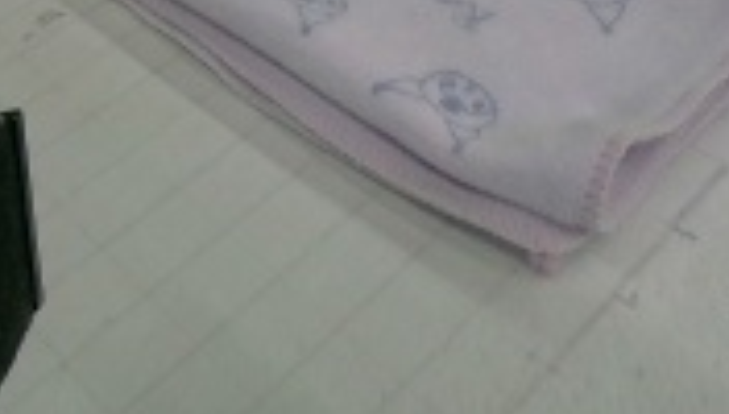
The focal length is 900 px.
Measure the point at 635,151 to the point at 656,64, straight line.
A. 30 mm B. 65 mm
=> A
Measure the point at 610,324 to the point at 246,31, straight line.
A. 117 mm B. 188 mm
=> A
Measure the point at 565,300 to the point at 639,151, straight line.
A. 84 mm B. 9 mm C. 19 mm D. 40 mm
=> D
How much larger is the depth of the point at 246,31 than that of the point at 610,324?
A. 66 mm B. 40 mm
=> B
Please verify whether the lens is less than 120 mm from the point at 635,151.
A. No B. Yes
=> A
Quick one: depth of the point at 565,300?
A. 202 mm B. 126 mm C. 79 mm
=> A
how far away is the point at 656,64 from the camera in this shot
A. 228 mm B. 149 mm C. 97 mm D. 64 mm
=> A
